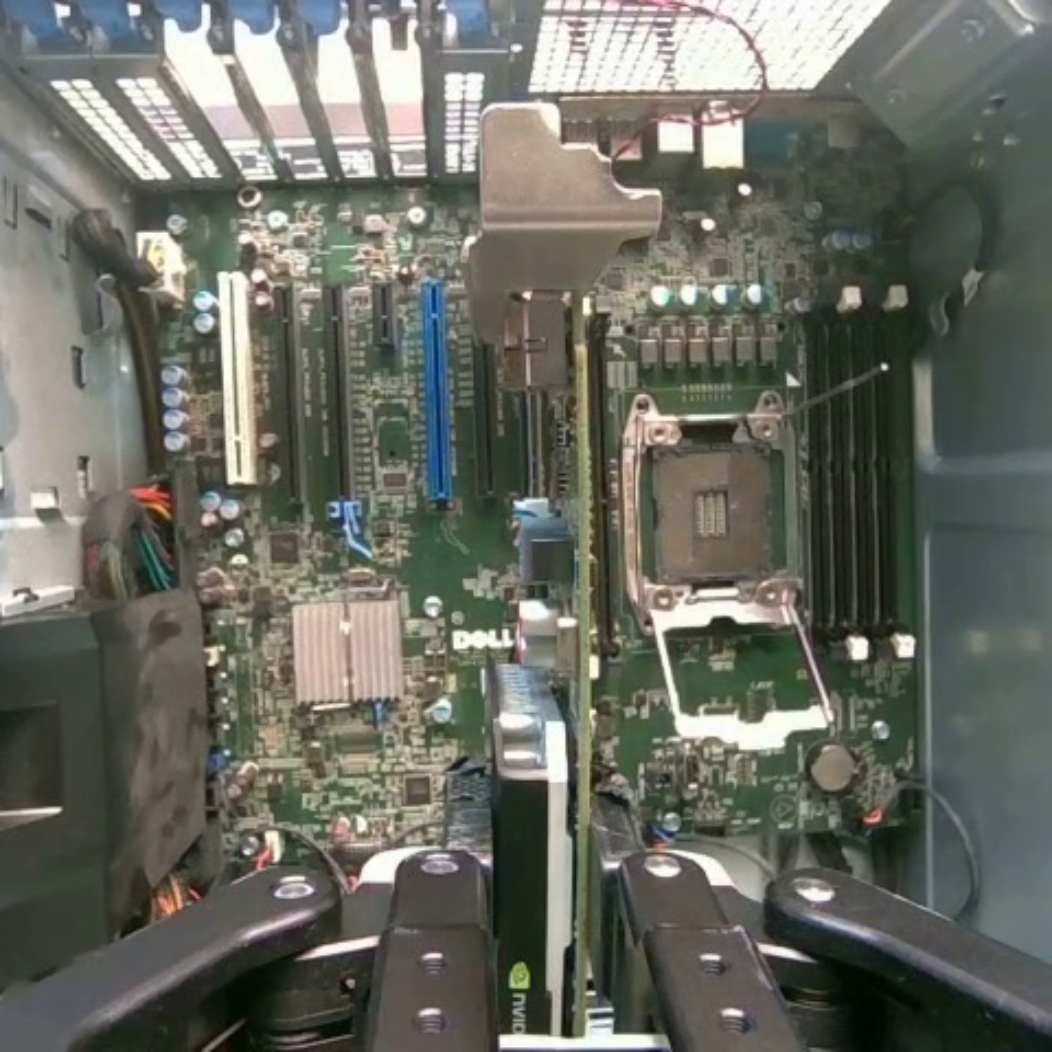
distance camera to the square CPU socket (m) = 0.372
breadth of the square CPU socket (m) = 0.050
